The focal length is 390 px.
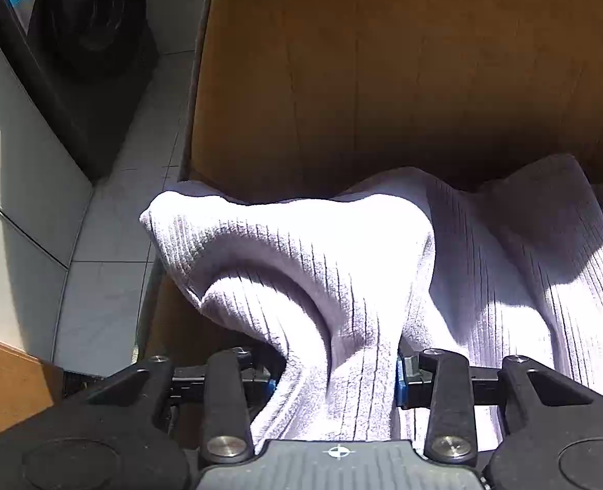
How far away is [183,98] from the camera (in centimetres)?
119.3

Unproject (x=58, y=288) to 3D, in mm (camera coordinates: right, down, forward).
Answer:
(-646, 114, 869)

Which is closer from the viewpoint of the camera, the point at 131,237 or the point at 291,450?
the point at 291,450

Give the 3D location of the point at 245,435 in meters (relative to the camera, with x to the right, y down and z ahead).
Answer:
(-0.011, 0.036, 0.066)

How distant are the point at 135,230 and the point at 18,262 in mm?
349

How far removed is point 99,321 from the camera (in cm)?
88.7

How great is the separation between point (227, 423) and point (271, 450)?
0.50 inches

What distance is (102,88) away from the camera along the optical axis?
3.034 feet

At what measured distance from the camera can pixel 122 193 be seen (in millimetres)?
1036

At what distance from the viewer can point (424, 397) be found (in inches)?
3.90

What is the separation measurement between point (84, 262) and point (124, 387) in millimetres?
1036

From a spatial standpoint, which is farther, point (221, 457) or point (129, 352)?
point (129, 352)

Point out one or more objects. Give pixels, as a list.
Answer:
- mustard upholstered chair (439, 33)

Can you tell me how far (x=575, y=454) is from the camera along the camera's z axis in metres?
0.05

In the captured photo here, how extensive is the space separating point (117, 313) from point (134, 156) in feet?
1.58

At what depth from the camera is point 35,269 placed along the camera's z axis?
0.78m

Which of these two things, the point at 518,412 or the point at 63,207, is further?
the point at 63,207

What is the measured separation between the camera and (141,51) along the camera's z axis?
3.542ft
